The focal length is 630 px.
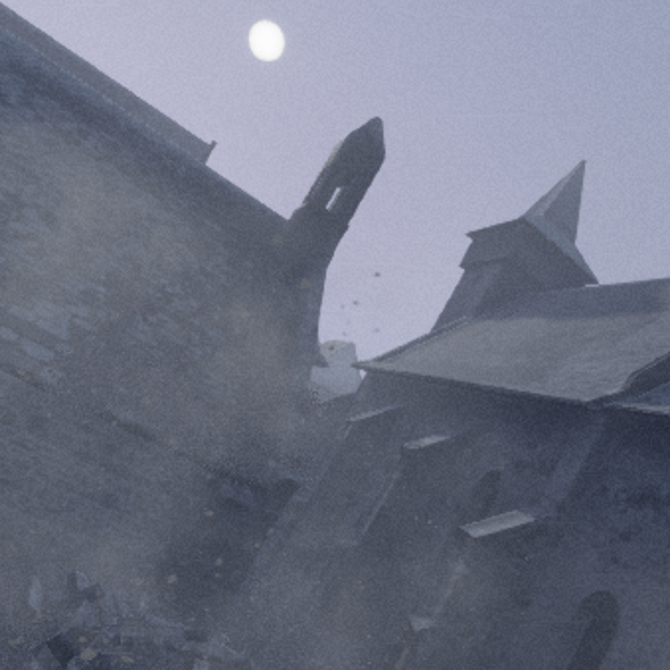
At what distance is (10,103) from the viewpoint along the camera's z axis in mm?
15162

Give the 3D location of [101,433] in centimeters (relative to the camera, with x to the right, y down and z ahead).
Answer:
(-396, 177, 1123)

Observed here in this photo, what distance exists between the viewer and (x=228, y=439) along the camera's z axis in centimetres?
1196

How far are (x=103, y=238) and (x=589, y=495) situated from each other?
11004 millimetres

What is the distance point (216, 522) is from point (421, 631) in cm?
414

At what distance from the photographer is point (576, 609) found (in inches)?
390

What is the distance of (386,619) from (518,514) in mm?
4643

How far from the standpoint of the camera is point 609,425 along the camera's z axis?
11388 mm

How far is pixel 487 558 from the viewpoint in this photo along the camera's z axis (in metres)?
10.7

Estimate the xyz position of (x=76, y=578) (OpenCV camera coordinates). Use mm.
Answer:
(-3865, 3709, 9614)

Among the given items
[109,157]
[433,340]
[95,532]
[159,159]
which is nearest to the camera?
[95,532]

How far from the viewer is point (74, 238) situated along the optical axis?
529 inches

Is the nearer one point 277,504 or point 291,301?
point 277,504

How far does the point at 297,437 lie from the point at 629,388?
254 inches

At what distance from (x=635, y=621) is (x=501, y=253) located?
18362mm

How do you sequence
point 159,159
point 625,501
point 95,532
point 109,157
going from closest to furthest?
point 625,501
point 95,532
point 109,157
point 159,159

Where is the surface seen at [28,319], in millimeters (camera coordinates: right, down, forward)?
(-5183, -191, 11511)

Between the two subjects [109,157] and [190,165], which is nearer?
[109,157]

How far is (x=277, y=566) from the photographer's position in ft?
57.3

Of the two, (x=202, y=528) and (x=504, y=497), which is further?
(x=504, y=497)

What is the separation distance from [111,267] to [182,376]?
294 centimetres

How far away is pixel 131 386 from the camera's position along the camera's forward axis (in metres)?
11.5

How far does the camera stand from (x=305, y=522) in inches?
731
